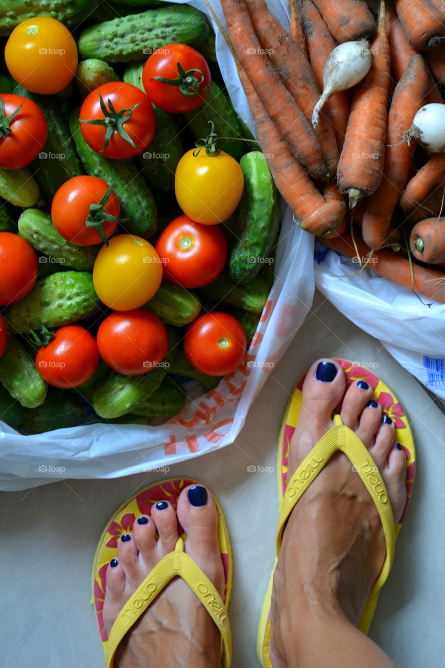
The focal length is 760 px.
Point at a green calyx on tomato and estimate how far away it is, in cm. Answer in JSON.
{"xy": [113, 121], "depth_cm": 54.0}
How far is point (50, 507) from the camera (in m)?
0.684
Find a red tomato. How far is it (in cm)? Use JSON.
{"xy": [118, 120], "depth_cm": 54.0}
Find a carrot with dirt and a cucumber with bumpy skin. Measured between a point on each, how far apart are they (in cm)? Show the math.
Carrot with dirt: pixel (395, 153), depth ≈ 57.8 cm
Cucumber with bumpy skin: pixel (143, 34), depth ≈ 57.5 cm
Offset in the image plane ≈ 21.0 cm
Depth offset = 57.8 − 57.5 = 0.3 cm
Distance = √(offset in the image plane² + depth offset²) = √(21.0² + 0.3²) = 21.0 cm
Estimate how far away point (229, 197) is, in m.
0.566
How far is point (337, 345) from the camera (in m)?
0.692
